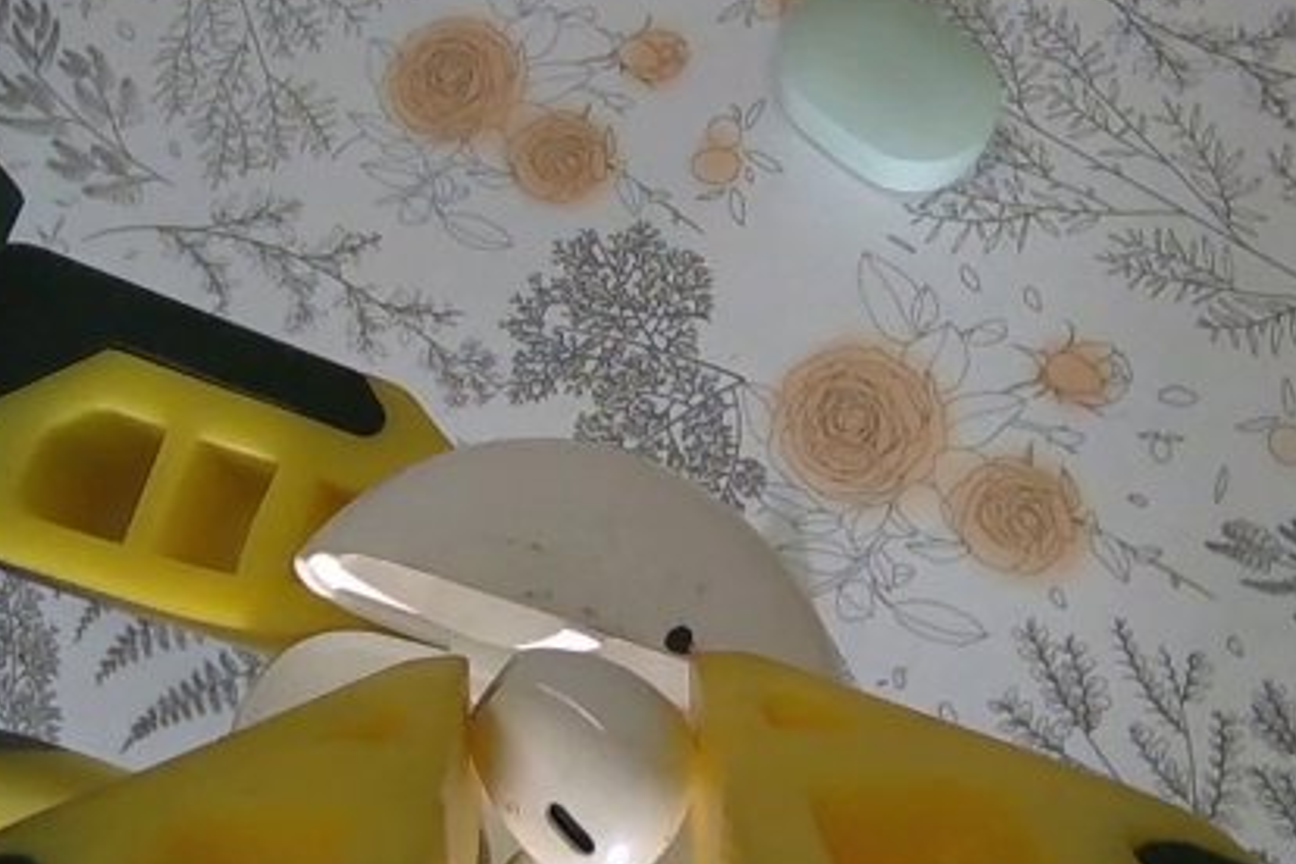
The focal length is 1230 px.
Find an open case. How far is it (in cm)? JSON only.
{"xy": [558, 549], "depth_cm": 9.4}
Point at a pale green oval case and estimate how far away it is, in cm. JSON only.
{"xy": [887, 92], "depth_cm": 30.2}
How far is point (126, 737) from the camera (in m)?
0.296
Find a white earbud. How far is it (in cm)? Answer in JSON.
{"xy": [586, 768], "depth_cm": 8.3}
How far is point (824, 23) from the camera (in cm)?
31.2
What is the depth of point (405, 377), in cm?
32.0
